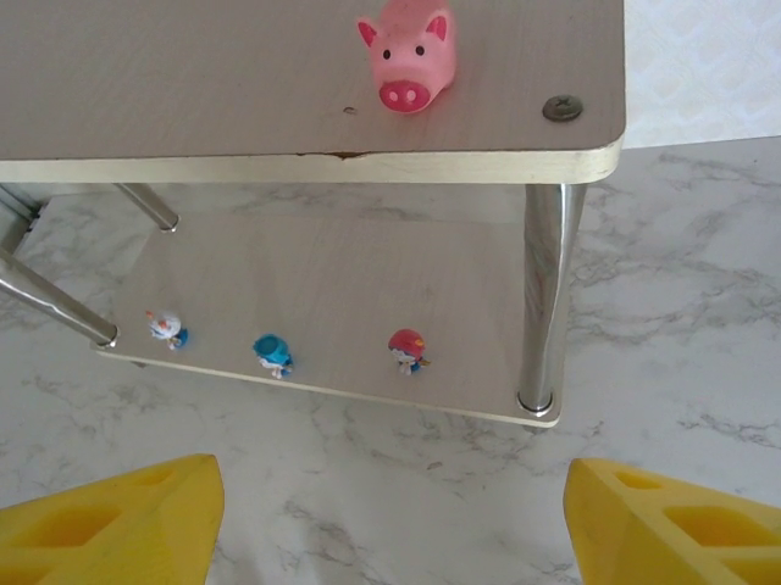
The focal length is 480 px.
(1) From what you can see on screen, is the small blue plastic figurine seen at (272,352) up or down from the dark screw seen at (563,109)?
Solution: Down
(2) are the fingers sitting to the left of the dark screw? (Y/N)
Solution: Y
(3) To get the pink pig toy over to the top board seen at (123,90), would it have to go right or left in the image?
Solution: Left
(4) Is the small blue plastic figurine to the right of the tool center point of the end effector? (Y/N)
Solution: N
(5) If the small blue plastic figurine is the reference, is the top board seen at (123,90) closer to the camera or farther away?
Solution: Closer
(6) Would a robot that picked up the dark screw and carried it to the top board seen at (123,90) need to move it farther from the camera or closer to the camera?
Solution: Farther
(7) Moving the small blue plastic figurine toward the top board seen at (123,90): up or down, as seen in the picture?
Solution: Up
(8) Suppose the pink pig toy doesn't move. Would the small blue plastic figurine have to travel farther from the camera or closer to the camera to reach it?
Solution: Closer
